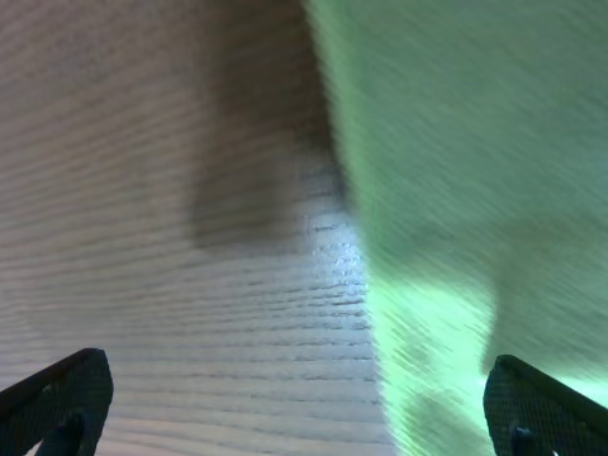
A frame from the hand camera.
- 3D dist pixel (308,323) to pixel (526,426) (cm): 5.8
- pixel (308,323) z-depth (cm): 11.9
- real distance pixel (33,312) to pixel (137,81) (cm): 11.2
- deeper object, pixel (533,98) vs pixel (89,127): pixel (89,127)
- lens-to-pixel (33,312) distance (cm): 16.2
